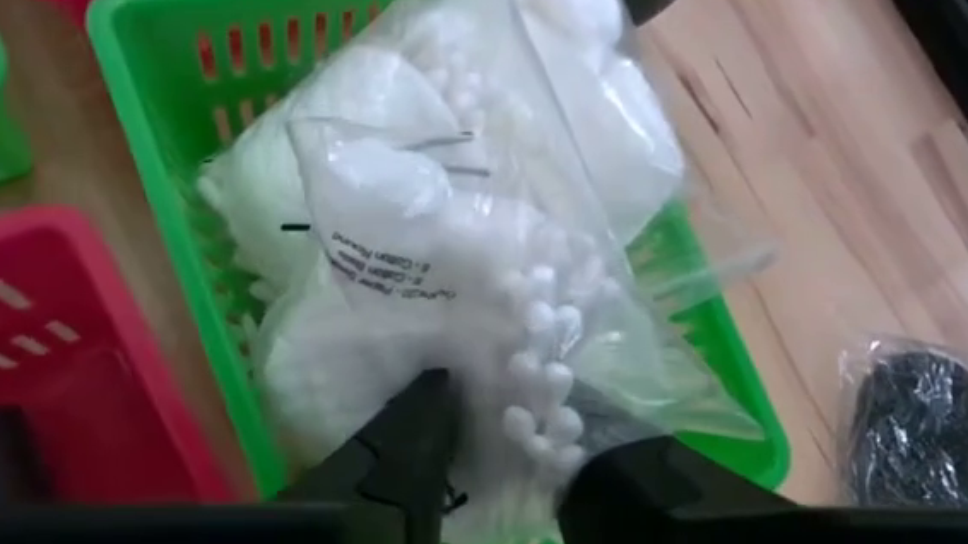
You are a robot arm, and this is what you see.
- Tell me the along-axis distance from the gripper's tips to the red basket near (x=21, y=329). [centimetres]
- About 1.5 centimetres.
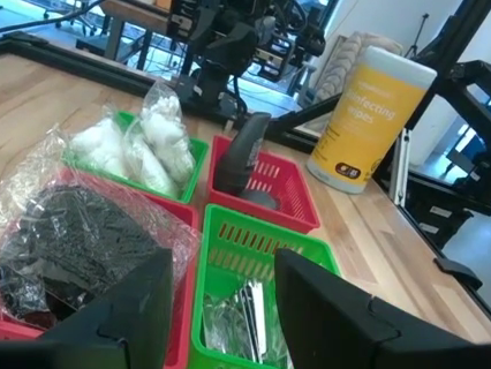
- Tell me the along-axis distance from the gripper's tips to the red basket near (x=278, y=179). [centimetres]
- About 36.2 centimetres.
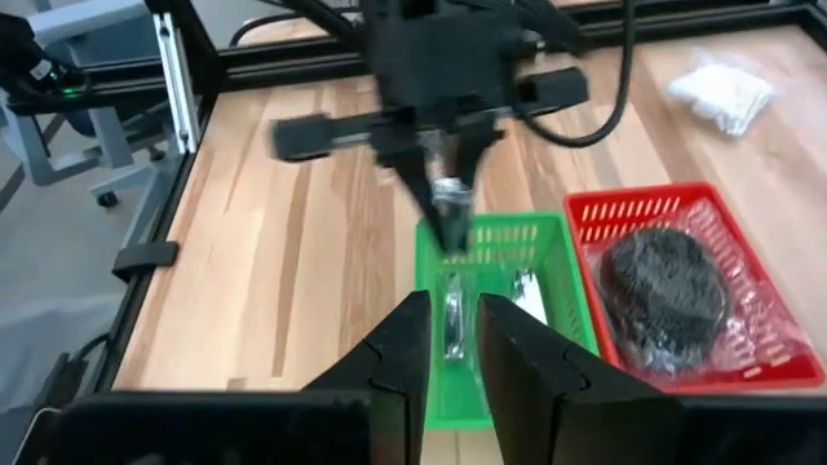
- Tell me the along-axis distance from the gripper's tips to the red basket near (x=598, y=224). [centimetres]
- About 22.8 centimetres.
